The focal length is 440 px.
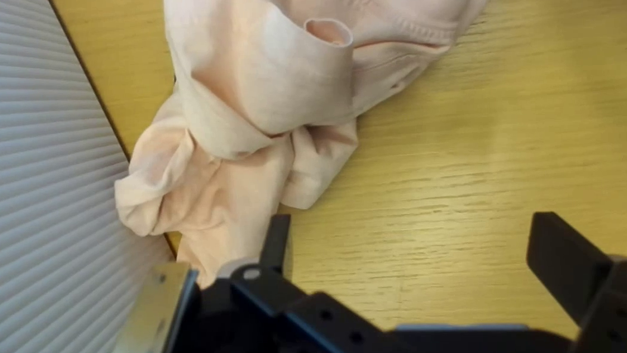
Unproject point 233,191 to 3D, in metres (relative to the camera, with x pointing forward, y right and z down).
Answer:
(0.260, -0.047, 0.009)

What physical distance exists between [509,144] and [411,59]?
0.09 metres

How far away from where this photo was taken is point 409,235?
29.6 centimetres

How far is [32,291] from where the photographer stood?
198 mm

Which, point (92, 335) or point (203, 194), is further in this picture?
point (203, 194)

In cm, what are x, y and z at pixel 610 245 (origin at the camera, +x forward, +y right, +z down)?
(27.3, 19.2, 4.5)

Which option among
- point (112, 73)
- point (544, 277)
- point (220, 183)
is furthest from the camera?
point (112, 73)

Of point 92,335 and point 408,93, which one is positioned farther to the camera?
point 408,93

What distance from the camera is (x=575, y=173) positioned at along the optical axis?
0.27m

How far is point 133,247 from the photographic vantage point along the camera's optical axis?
0.28 metres

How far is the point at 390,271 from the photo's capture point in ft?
1.00

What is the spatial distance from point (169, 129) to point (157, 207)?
0.05 meters

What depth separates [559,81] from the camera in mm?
259

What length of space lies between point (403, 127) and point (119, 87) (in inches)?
7.58

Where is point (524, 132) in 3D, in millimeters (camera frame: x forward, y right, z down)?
(268, 132, -27)

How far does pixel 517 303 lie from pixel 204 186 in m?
0.22

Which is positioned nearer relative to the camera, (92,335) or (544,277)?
(544,277)

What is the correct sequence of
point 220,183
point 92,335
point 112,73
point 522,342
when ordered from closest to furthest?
point 522,342 → point 92,335 → point 220,183 → point 112,73

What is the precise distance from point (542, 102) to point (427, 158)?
77mm

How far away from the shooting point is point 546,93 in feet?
0.86

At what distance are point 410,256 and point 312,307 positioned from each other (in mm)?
218

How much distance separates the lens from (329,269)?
312 mm

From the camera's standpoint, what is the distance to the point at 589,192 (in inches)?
10.58
